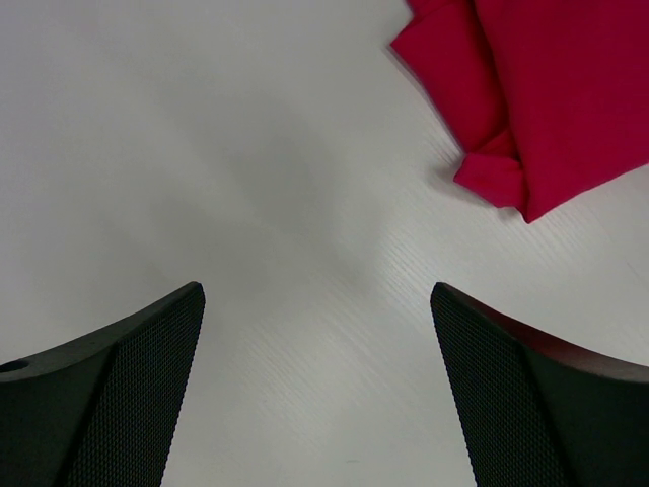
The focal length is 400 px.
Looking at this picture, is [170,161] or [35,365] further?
[170,161]

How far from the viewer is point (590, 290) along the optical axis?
272 mm

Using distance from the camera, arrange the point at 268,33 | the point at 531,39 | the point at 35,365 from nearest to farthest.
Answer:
the point at 35,365, the point at 531,39, the point at 268,33

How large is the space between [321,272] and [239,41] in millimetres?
159

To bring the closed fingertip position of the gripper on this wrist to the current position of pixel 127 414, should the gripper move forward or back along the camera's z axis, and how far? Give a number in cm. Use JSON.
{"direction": "back", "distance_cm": 5.7}

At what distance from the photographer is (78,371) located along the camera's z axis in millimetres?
74

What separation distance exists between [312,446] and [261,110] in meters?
0.236

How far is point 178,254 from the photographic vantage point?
0.268 metres

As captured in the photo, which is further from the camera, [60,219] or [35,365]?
[60,219]

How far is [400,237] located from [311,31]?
0.473 ft

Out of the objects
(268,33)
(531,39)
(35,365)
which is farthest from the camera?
(268,33)

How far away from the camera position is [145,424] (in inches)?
3.99

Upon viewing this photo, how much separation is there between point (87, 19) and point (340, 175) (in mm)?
189

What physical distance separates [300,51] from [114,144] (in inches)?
5.37

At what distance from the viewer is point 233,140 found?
0.260m

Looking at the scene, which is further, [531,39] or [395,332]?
[395,332]

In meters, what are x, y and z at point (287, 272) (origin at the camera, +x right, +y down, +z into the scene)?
(-0.026, 0.018, 0.270)

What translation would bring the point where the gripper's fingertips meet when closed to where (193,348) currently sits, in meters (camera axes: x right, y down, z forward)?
(-0.042, 0.017, -0.012)

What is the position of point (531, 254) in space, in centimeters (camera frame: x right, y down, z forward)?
(14.0, 0.6, 26.9)

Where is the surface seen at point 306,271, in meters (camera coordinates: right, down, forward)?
(-0.013, 0.017, 0.270)

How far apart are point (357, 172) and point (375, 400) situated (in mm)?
158

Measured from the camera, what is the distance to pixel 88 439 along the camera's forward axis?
0.254 ft

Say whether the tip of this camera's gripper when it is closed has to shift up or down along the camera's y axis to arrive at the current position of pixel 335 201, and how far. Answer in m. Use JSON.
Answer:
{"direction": "up", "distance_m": 0.048}

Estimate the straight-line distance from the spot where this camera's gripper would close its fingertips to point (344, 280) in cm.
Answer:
12.2

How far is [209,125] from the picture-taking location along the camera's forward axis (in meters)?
0.259

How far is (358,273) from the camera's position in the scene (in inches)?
10.62

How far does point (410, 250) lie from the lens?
26.8 centimetres
